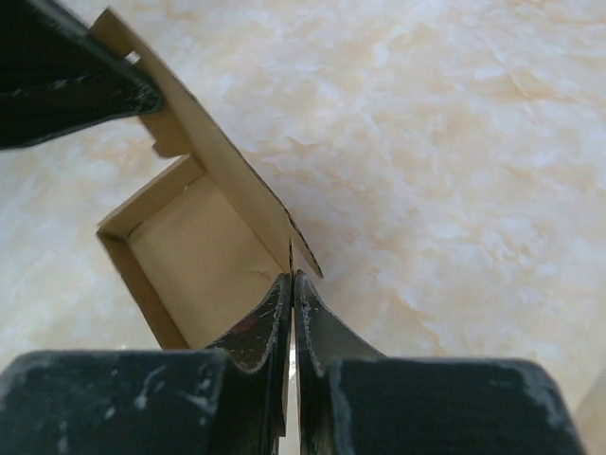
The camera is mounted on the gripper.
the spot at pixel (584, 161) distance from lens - 263 mm
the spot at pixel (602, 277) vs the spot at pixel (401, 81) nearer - the spot at pixel (602, 277)
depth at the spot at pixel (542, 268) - 243 mm
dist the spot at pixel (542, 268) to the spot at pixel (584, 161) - 89 mm
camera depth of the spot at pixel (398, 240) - 260 mm
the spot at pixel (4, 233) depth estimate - 297 mm
